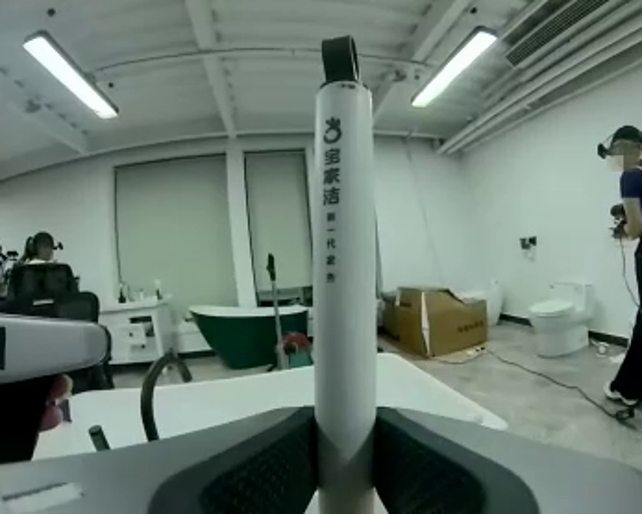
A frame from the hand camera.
Question: the depth at the bathtub at [241, 335] in feet? Roughly is fine. Answer in JSON.
Answer: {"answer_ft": 8}

Question: Give me the depth of pixel [518, 350]. Use feet. Roughly is fine. Answer in JSON.
Answer: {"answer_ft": 7}

Question: How far do you reckon the bathtub at [241, 335] is from pixel [147, 122] in feet? Roughly is fine. Answer in JSON.
Answer: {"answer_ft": 9}

Question: How far is pixel [443, 30] to pixel [222, 111] in feet? Roughly is fine. Answer in JSON.
Answer: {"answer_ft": 7}

Question: At what distance from the camera does pixel [147, 122] appear in feet? Roughly is fine. Answer in JSON.
Answer: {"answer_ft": 9}

Question: How much distance separates the camera from pixel [543, 344] in feet? Roughly is fine. Answer in JSON.
Answer: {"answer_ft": 6}

Question: Estimate the camera's range to pixel [222, 111]. Use feet. Roughly is fine. Answer in JSON.
Answer: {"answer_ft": 9}

Question: Checking: how far is pixel [443, 30] from my camera right now in feet? Roughly is fine. Answer in JSON.
Answer: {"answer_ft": 5}

